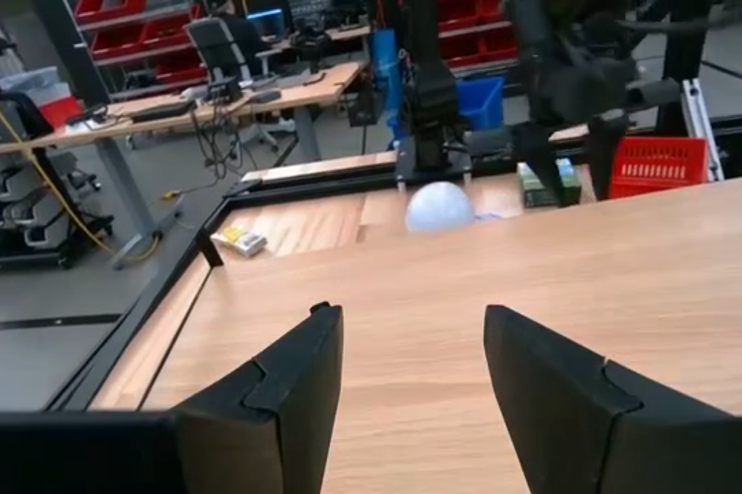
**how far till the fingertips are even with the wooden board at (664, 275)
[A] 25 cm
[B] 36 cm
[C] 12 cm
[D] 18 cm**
C

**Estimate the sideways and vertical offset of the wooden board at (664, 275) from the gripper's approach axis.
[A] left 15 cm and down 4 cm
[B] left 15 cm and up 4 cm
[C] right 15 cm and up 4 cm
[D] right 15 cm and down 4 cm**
D

